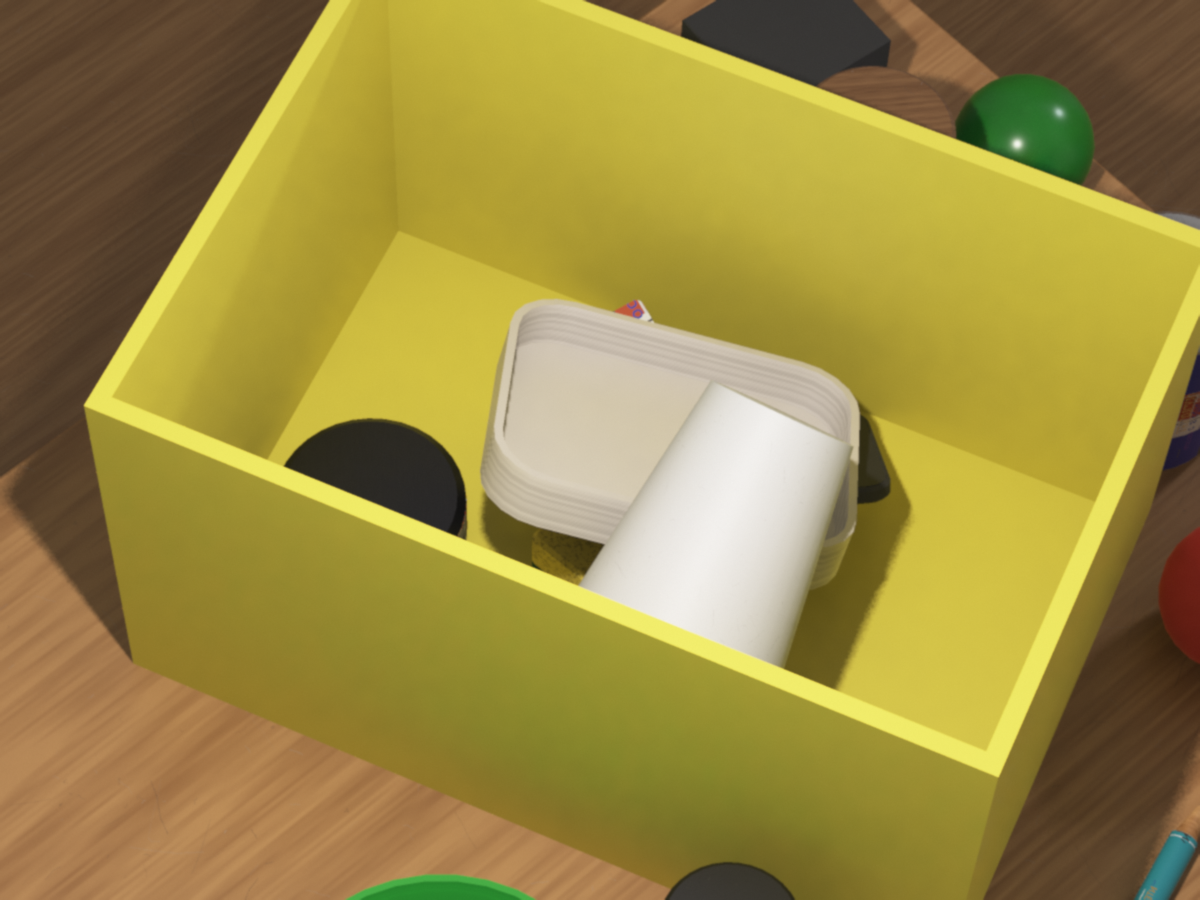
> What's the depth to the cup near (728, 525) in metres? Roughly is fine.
1.5 metres
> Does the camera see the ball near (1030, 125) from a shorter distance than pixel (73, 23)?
yep
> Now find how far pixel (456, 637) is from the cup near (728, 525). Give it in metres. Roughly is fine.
0.1 metres
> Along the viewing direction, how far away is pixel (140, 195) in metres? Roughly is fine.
2.6 metres
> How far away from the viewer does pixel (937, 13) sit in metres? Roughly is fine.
2.7 metres
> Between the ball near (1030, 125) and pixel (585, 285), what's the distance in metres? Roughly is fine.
0.2 metres
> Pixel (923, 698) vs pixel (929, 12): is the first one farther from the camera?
nope
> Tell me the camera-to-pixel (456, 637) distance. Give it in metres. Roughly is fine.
1.5 metres
